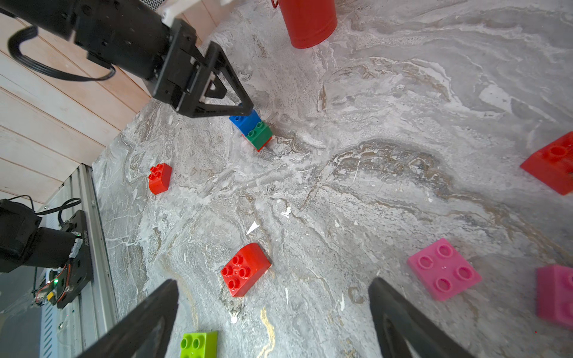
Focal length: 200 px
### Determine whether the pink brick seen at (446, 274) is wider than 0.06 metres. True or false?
false

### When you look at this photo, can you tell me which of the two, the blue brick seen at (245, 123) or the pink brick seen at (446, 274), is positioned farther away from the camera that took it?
the blue brick

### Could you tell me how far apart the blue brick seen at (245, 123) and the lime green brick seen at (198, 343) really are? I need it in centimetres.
24.4 centimetres

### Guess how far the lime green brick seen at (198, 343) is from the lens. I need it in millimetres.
210 millimetres

